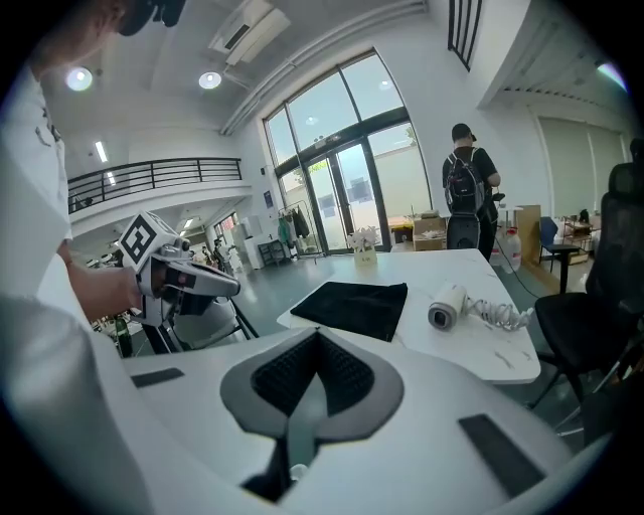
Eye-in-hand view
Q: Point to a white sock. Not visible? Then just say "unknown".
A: unknown
